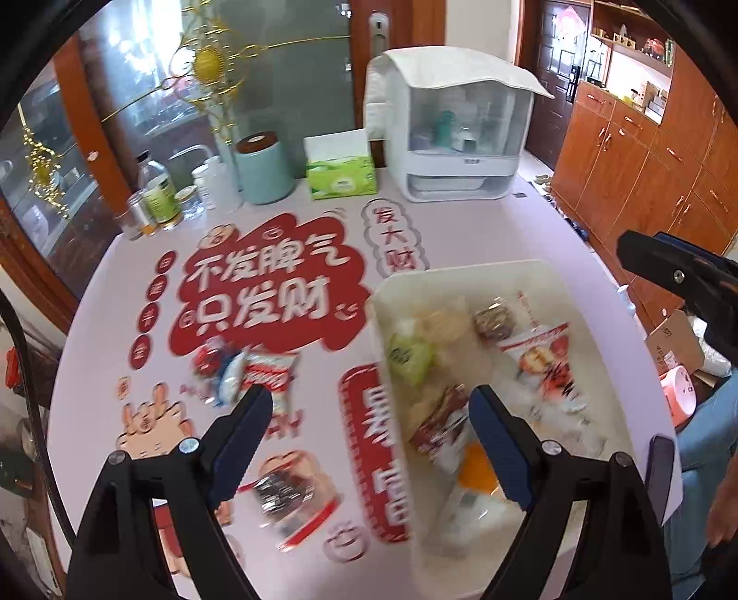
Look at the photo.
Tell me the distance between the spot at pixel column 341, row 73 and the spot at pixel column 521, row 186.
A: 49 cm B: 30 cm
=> A
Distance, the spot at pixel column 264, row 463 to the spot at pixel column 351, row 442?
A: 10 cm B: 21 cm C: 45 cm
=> A
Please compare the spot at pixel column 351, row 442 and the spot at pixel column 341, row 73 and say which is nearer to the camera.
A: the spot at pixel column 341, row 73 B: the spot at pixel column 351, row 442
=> B
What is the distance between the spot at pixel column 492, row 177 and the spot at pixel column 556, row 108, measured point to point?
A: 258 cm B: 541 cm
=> A
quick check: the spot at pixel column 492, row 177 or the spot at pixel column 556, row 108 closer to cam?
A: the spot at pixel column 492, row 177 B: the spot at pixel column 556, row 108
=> A
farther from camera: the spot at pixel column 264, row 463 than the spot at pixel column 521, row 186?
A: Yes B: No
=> B
